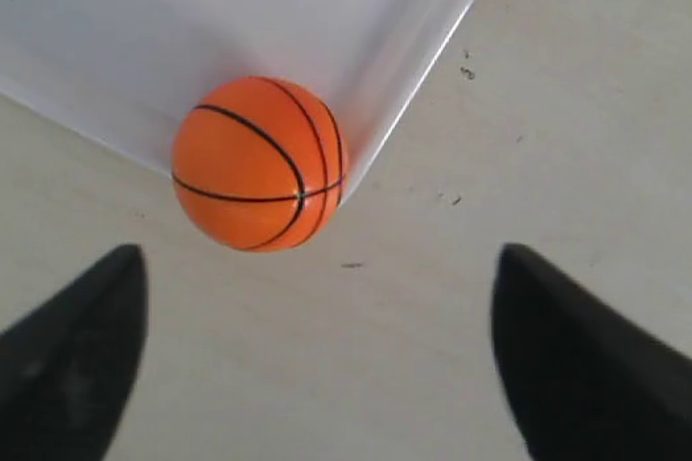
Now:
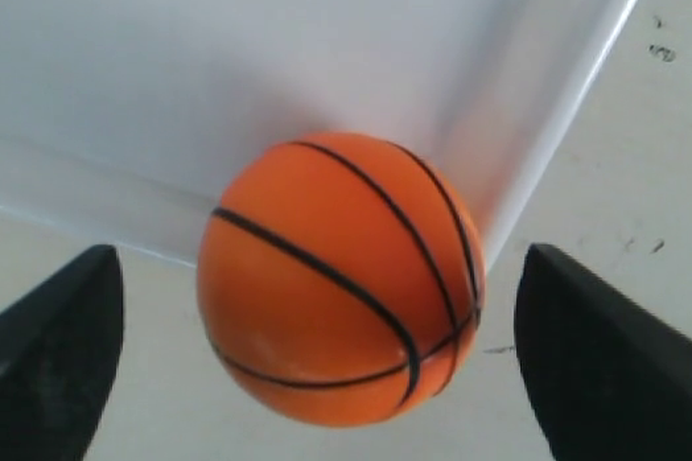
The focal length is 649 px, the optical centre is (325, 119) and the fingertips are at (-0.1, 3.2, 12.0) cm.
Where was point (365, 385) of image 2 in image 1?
[271, 205]
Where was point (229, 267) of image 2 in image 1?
[203, 135]
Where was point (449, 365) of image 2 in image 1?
[320, 210]
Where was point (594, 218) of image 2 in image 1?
[420, 175]
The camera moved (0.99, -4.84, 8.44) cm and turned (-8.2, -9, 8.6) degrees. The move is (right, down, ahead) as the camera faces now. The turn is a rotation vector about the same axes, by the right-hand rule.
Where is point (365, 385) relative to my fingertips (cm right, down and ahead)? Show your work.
Same point in image 1: (271, 205)
Lens distortion: small
With the camera's turn undone = (271, 205) rotated by (8.2, 9, -8.6) degrees = (379, 111)
Disparity in y = 111 - 385 = -274 px
Pixels from centre = 111 - 119 = -8 px
Depth = (focal length * move down - pixels from centre * move ahead) / disparity = (649 * (-4.84) - (-8) * 8.44) / (-274) = (-3141.16 - (-67.52)) / (-274) = -3073.64 / (-274) = 11.2 cm
Right of the camera = (x - centre x) * depth / focal length = (365 - 325) * 11.2 / 649 = 0.7 cm
Down from the camera = (y - centre y) * depth / focal length = (385 - 119) * 11.2 / 649 = 4.6 cm
Offset = (right, down, depth) - fingertips = (0.7, 4.6, 11.2) - (-0.1, 3.2, 12.0) = (0.8, 1.4, -0.8) cm
Is that point where the fingertips would close? yes
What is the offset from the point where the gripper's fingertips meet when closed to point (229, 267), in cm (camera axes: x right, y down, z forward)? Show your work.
Same point in image 1: (203, 135)
Lens distortion: small
With the camera's turn undone = (203, 135) rotated by (8.2, 9, -8.6) degrees = (303, 53)
Disparity in y = 53 - 267 = -214 px
Pixels from centre = 53 - 119 = -66 px
Depth = (focal length * move down - pixels from centre * move ahead) / disparity = (649 * (-4.84) - (-66) * 8.44) / (-214) = (-3141.16 - (-557.04)) / (-214) = -2584.12 / (-214) = 12.1 cm
Right of the camera = (x - centre x) * depth / focal length = (229 - 325) * 12.1 / 649 = -1.8 cm
Down from the camera = (y - centre y) * depth / focal length = (267 - 119) * 12.1 / 649 = 2.8 cm
Offset = (right, down, depth) - fingertips = (-1.8, 2.8, 12.1) - (-0.1, 3.2, 12.0) = (-1.7, -0.4, 0.1) cm
Is that point where the fingertips would close? yes
